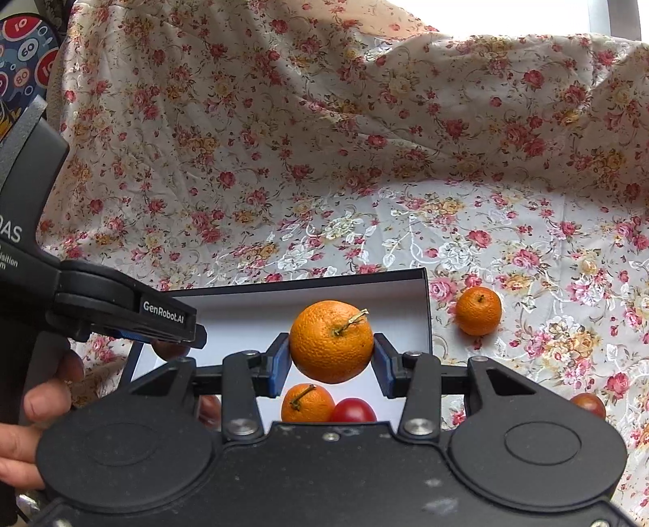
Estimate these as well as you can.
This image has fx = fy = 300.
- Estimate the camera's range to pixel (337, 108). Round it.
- Pixel (337, 108) lies at roughly 37 centimeters from the camera.
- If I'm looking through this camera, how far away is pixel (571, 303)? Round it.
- Seen from the camera, pixel (571, 303) lies at a depth of 21 centimeters.
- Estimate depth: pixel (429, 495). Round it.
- Pixel (429, 495) lies at roughly 4 centimeters from the camera.
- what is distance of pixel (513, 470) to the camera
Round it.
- The depth of pixel (513, 470) is 4 centimeters.
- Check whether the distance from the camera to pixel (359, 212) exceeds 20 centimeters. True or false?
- True.
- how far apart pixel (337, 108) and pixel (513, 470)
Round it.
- From pixel (337, 108) to pixel (513, 470) it is 42 centimeters.
